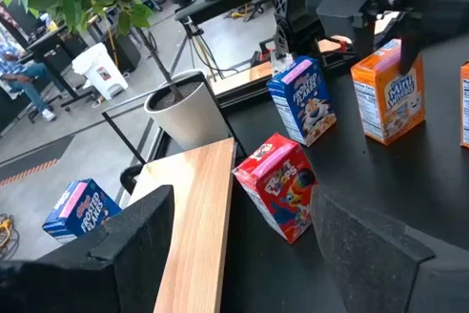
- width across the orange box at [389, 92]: 8.3 cm
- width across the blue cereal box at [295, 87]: 8.2 cm
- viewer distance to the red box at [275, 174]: 33.9 cm
